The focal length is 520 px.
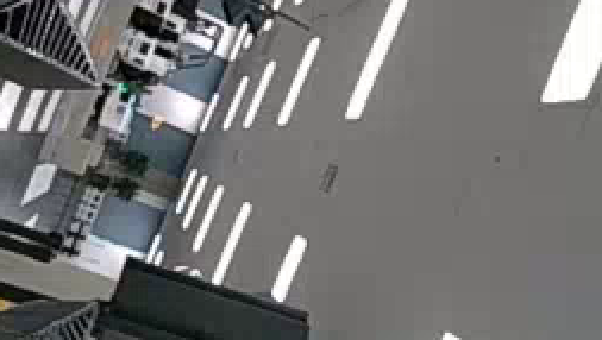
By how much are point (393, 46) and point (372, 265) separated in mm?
1974

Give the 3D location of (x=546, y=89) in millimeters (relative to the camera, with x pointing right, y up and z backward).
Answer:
(1146, 378, -2499)

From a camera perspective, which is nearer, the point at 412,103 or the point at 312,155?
the point at 412,103

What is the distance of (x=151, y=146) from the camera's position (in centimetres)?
946.8

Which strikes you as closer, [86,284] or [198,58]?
[86,284]

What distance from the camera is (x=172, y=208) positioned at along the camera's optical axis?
9.591 m

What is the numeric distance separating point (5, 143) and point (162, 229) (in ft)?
18.262

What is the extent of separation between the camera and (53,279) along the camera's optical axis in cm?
231.0

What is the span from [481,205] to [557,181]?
1.412 feet

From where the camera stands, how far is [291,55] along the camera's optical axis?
733.8cm

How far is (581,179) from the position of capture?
210.4 cm

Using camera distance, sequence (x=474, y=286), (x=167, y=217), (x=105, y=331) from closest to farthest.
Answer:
1. (x=105, y=331)
2. (x=474, y=286)
3. (x=167, y=217)

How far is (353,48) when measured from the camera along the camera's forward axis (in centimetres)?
516.8

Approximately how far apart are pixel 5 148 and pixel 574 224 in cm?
412.0

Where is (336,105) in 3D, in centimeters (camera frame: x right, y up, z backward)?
(32.8, 60.7, -496.7)

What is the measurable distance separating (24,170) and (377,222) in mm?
3836

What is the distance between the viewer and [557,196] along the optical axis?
217.4 centimetres

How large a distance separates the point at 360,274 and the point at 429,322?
812mm

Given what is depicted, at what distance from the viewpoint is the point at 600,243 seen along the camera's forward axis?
1906 millimetres

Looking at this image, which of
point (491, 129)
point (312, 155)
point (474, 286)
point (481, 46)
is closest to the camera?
point (474, 286)

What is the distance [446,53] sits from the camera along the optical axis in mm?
3483

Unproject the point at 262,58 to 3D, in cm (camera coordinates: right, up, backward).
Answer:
(-64.7, 184.2, -858.4)

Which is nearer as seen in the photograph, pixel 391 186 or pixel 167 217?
pixel 391 186
